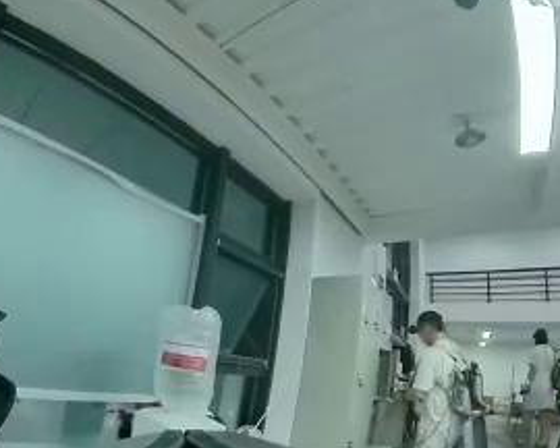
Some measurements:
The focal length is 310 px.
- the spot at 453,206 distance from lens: 334 centimetres
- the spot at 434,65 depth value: 190 centimetres
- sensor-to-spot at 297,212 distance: 293 centimetres
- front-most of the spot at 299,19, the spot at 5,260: the spot at 5,260
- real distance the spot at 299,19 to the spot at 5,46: 158 centimetres
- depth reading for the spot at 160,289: 172 centimetres
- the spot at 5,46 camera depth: 118 centimetres
